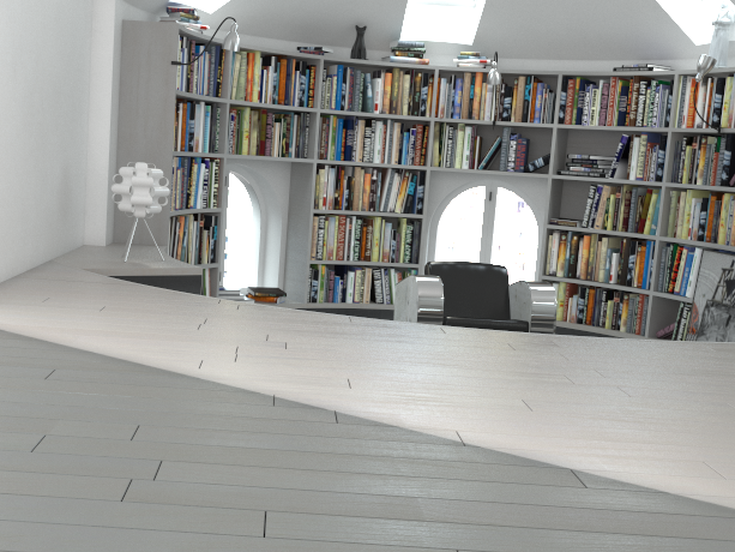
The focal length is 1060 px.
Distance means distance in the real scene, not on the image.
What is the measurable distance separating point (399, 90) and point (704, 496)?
644cm

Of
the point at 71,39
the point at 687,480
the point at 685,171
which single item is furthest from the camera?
the point at 685,171

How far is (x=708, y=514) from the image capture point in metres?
2.08

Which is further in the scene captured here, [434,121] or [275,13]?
[434,121]

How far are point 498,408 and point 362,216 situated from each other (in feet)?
19.4

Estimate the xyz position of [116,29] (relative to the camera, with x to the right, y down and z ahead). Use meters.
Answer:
(-1.49, -1.46, 6.25)

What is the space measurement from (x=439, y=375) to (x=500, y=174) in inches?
210

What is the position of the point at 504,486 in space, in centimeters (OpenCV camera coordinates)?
(27, 42, 214)

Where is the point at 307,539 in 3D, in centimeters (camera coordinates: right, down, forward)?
(-10, 44, 175)

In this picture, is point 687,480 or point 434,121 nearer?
point 687,480

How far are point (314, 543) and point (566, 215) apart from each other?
7057 millimetres

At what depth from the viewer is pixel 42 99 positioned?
16.4ft

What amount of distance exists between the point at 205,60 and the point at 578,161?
9.68 ft

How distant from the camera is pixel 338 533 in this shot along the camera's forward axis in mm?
1788

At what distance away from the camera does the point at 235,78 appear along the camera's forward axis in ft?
24.6

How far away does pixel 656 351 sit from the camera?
13.0ft

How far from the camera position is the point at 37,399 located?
2516 mm

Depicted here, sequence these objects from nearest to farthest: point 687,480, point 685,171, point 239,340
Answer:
point 687,480 → point 239,340 → point 685,171

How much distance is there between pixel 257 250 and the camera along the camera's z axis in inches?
734

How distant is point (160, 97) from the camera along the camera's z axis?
255 inches

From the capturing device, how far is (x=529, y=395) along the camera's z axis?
9.91 ft

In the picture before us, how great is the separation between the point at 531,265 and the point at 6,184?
30074 mm
